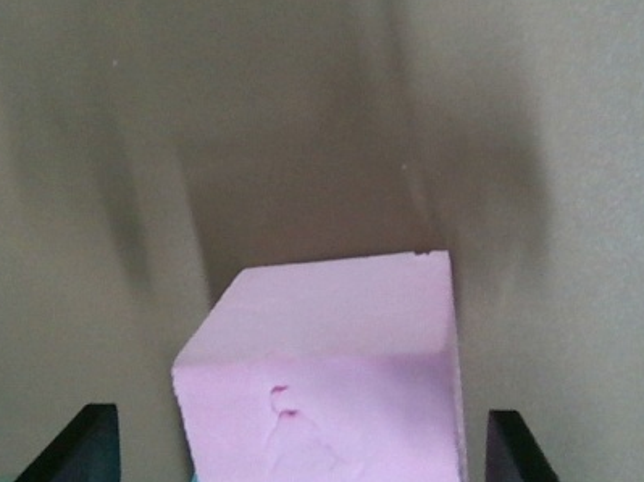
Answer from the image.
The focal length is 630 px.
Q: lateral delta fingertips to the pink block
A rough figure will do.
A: 5 mm right
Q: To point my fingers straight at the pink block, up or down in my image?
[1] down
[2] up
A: [2]
